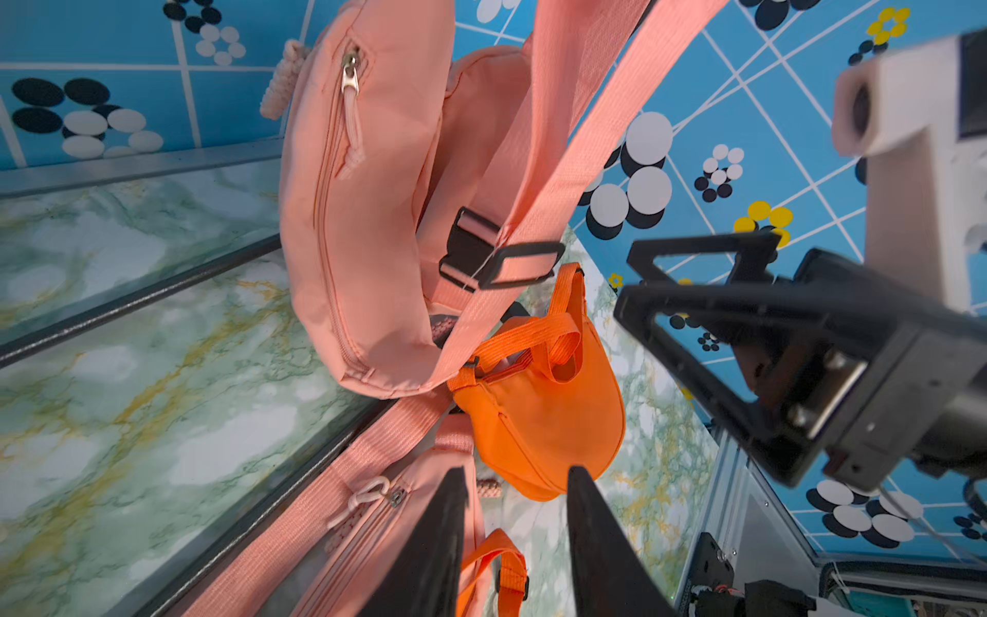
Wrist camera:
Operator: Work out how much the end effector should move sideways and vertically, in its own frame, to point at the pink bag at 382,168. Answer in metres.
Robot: left: 0.095 m, up: 0.048 m
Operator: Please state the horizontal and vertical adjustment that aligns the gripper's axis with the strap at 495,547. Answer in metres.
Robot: left: 0.013 m, down: 0.236 m
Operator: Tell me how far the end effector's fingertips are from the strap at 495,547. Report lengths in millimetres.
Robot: approx. 261 mm
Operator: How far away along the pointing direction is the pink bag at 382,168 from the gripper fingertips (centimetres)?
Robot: approx. 20.6 cm
